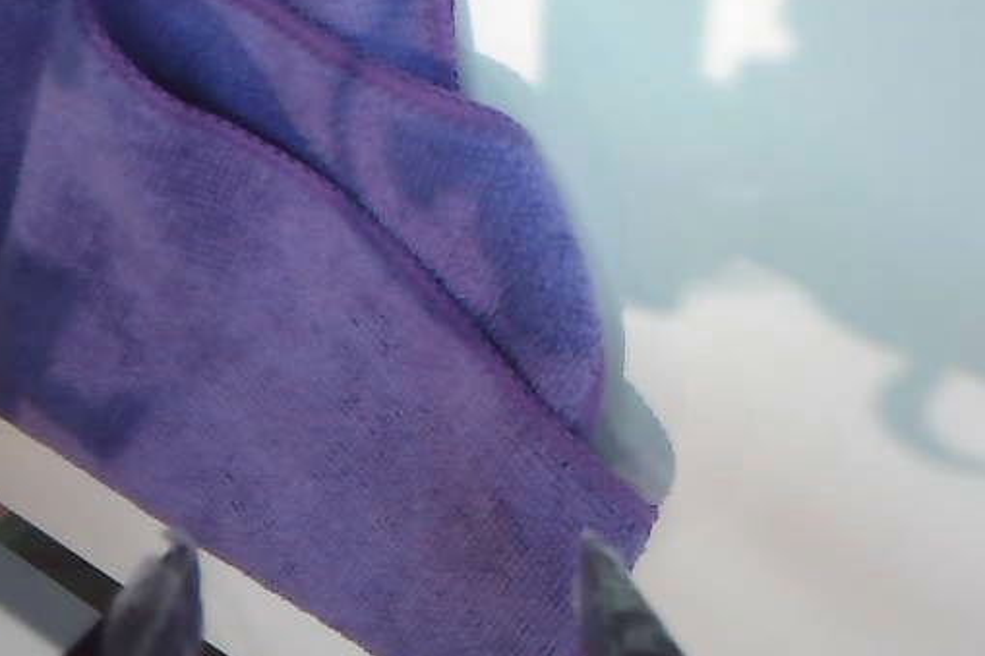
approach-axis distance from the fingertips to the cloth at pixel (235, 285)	92 mm
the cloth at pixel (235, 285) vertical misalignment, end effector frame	down: 34 mm
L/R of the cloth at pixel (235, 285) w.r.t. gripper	left
